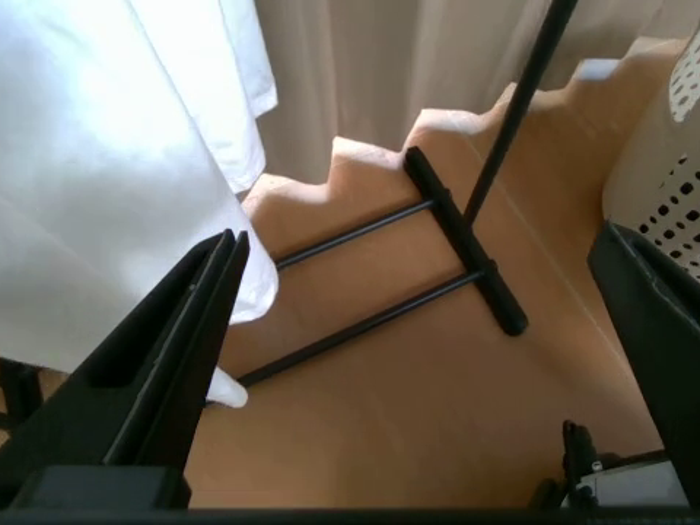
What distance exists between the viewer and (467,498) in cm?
70.2

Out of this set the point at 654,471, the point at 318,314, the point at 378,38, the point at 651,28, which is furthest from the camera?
the point at 651,28

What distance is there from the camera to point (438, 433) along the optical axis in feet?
2.43

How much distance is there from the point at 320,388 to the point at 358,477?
14.7 cm

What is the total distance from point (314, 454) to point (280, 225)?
1.335 ft

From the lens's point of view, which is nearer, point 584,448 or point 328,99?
point 584,448

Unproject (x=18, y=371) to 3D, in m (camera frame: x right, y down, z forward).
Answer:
(-0.515, 0.170, 0.773)

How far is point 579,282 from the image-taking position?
0.84 m

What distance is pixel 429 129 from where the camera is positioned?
3.238 ft

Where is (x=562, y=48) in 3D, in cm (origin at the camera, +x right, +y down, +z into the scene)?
(40.9, -41.3, 88.7)

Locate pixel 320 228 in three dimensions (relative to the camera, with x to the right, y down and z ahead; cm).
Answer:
(-5.4, -6.5, 89.8)

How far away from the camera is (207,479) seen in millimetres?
725

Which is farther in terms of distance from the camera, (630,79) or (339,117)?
(630,79)

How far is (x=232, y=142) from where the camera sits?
0.50 metres

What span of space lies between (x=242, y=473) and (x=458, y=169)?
66.9cm

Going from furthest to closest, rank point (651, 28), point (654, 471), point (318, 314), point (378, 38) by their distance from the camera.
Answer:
point (651, 28)
point (318, 314)
point (378, 38)
point (654, 471)

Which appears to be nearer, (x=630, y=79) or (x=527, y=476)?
(x=527, y=476)

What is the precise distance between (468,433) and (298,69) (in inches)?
23.31

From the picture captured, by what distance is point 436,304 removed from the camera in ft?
2.72

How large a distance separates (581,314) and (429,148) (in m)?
0.44

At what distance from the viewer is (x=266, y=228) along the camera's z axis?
0.90m

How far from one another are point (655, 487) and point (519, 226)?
523 mm

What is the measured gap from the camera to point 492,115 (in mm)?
993
